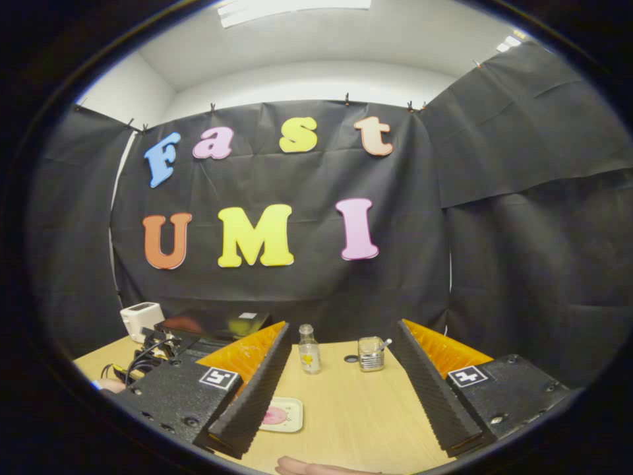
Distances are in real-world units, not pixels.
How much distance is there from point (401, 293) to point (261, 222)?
739 millimetres

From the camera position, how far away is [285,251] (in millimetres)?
923

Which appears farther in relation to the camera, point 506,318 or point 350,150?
point 350,150

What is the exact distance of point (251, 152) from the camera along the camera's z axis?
96.6cm

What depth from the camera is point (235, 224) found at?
925 mm

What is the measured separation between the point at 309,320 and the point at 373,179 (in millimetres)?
799

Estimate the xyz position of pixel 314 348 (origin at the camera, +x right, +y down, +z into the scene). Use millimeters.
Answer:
(-13, 374, 557)

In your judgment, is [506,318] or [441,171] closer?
[506,318]

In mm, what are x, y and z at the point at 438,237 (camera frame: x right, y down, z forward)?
(585, -1, 910)

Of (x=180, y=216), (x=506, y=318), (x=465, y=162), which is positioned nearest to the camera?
(x=506, y=318)

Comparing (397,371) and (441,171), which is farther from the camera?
(441,171)

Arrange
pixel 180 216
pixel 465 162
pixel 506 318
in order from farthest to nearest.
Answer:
pixel 180 216, pixel 465 162, pixel 506 318

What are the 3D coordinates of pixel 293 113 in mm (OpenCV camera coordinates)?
(-146, -777, 990)

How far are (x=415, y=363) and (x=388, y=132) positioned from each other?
1.209m

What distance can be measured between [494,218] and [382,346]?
2.208 ft

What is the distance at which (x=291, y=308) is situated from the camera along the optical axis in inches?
35.18

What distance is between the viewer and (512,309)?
1.570 feet

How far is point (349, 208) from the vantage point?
94.2 centimetres

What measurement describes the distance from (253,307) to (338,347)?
0.417m

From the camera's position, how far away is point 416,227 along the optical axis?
92.8 cm

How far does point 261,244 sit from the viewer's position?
3.026 ft

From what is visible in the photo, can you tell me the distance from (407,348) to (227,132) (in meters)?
1.257

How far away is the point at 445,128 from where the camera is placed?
2.688ft
